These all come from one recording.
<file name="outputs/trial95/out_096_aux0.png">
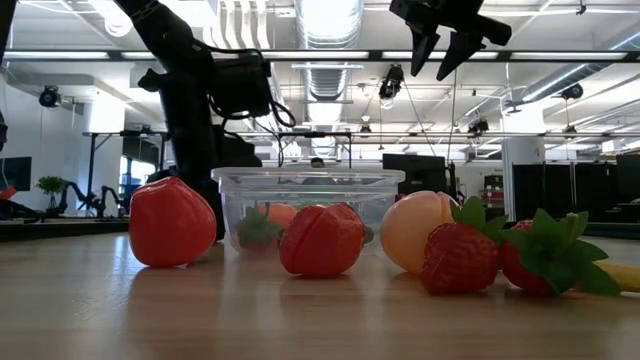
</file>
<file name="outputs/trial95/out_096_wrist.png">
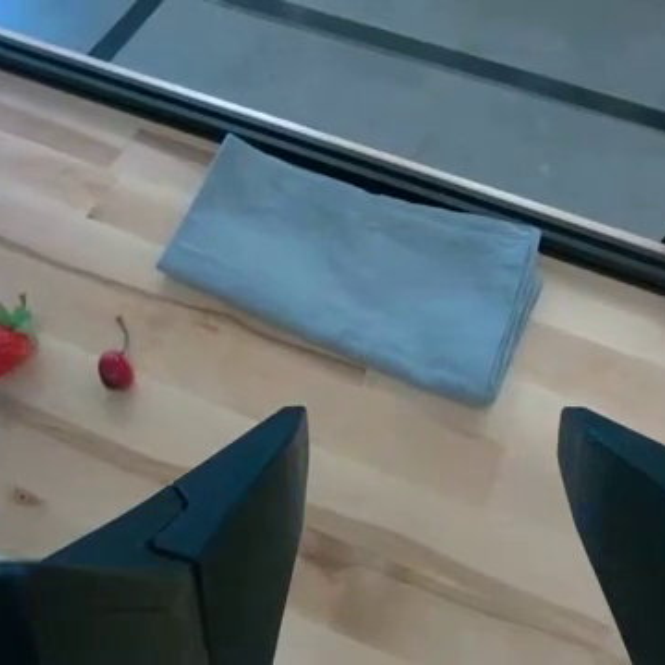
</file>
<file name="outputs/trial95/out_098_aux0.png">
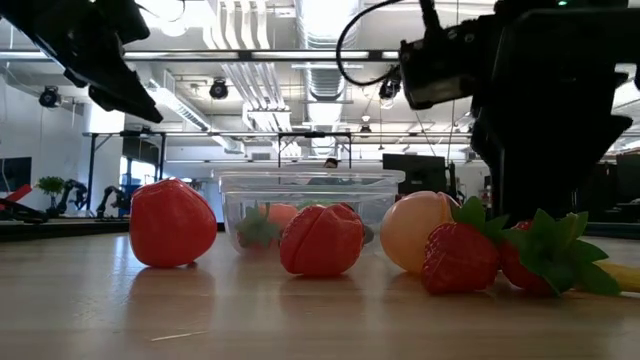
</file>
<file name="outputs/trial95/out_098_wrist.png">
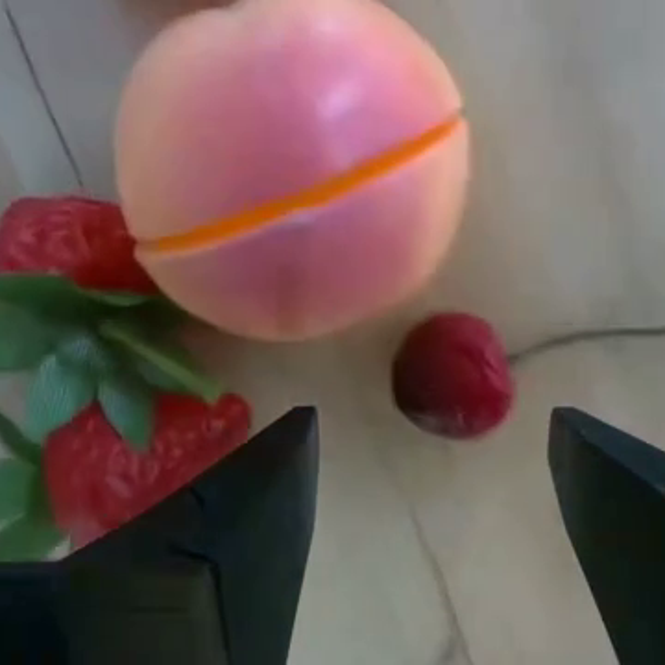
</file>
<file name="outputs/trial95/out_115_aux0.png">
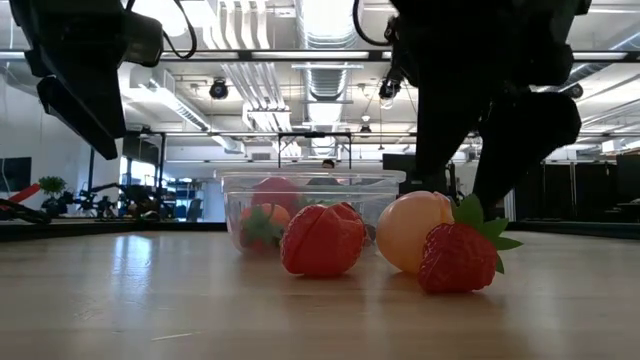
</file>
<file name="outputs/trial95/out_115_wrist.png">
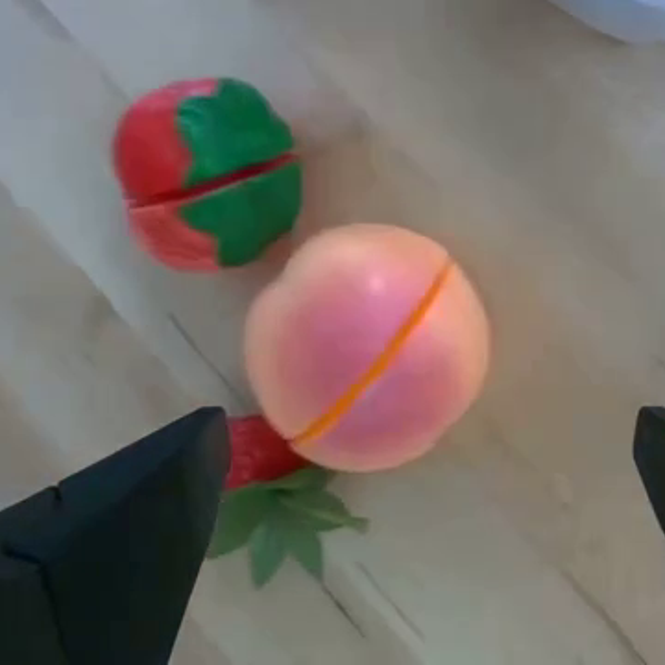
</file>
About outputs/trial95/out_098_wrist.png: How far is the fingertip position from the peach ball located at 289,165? 5.8 cm
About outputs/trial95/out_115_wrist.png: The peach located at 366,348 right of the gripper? No
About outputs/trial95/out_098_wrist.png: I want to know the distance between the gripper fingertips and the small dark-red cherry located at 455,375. 1.1 cm
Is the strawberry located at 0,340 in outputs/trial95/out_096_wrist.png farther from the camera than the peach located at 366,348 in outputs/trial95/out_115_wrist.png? Yes
